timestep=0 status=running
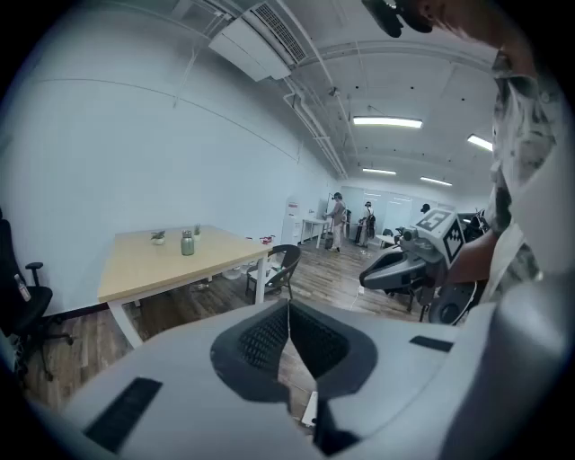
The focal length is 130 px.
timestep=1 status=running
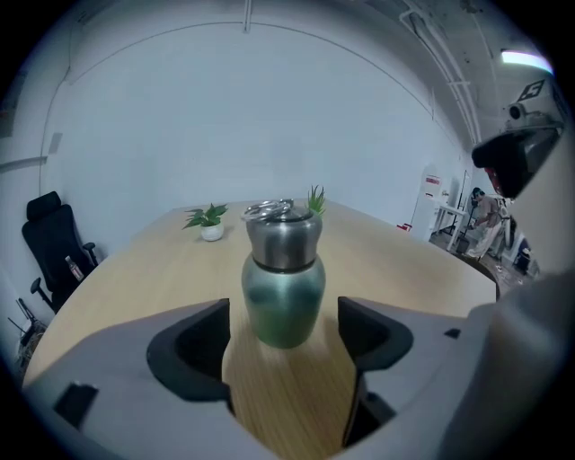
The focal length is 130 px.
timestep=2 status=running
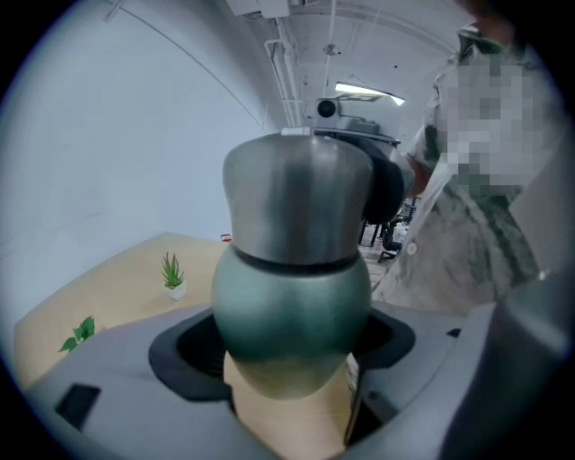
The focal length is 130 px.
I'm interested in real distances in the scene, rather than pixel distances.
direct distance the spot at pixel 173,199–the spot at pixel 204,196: 0.35 metres.
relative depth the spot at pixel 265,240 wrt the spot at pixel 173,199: -0.74 metres.
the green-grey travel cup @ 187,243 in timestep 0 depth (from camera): 0.68 metres.
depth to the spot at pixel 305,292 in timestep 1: 0.10 metres.
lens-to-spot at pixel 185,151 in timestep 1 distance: 0.65 metres.
